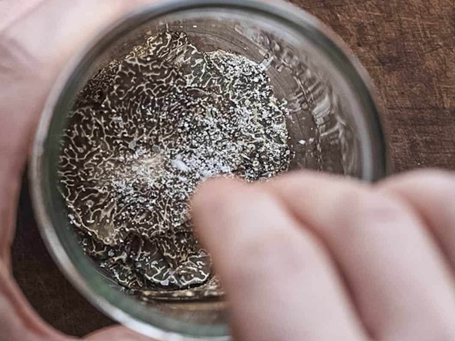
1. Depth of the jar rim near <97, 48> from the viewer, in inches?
Roughly 9.7 in.
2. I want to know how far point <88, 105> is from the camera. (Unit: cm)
The depth is 27.4 cm.
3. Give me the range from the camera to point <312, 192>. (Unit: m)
Maybe 0.200 m.
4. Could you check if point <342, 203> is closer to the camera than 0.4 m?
Yes.
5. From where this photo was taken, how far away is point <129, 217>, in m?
Roughly 0.275 m from the viewpoint.
